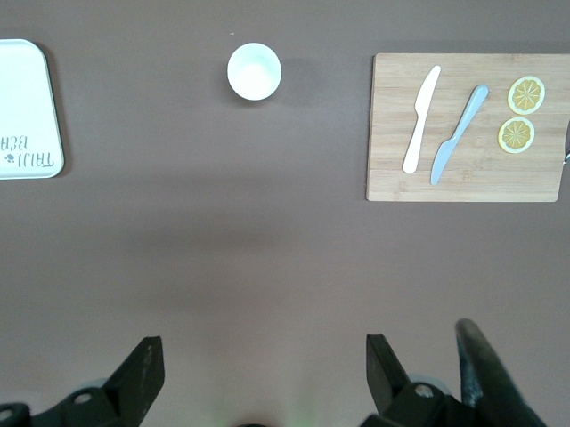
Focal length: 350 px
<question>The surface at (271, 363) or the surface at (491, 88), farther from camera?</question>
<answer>the surface at (271, 363)</answer>
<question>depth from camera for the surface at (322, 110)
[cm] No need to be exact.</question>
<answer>about 58 centimetres</answer>
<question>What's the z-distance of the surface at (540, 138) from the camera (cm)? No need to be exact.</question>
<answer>about 57 centimetres</answer>
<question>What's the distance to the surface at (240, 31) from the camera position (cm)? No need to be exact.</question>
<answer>about 55 centimetres</answer>
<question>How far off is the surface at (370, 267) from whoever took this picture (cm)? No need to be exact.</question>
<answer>about 63 centimetres</answer>
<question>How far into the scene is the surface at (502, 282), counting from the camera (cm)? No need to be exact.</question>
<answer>about 64 centimetres</answer>
